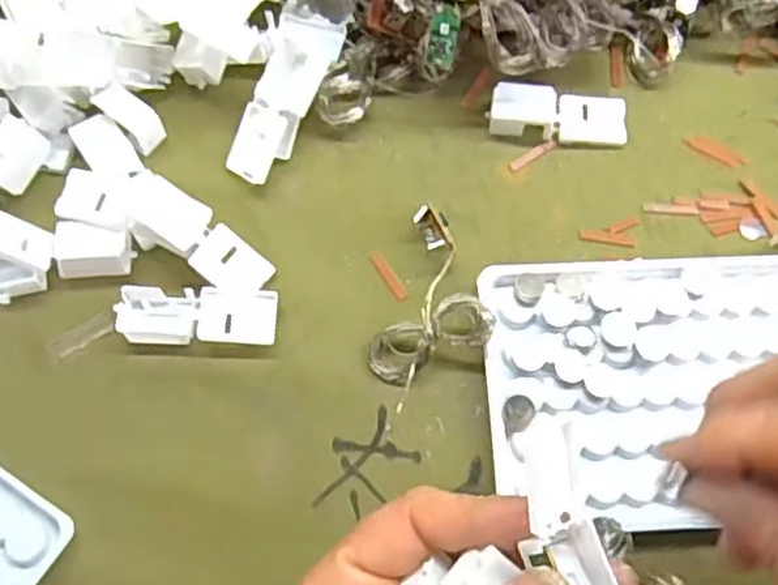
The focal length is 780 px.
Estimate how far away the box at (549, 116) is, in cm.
31.0
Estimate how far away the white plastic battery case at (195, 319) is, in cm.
27.9
